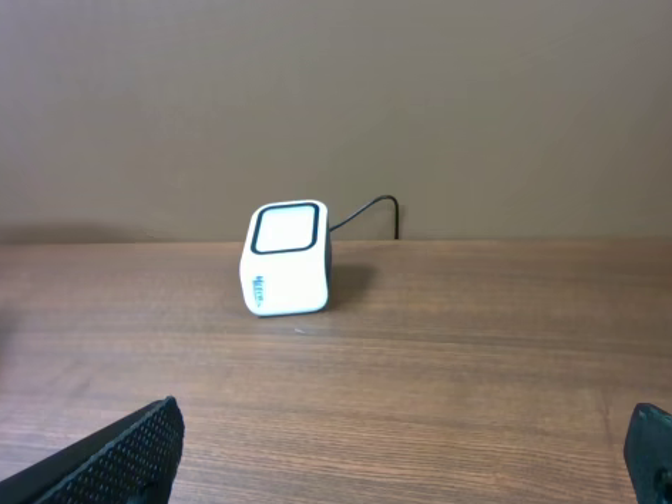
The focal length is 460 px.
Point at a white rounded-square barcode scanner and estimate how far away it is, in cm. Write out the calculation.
Position in the image: (286, 256)
Edges: (242, 258), (331, 258)
Apparent size = 331 - 242 = 89 px
Actual size ~ 9.2 cm
Depth = focal length * actual size / apparent size = 460 * 9.2 / 89 = 47.6 cm
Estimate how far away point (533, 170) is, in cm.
57.7
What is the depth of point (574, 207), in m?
0.591
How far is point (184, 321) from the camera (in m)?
0.501
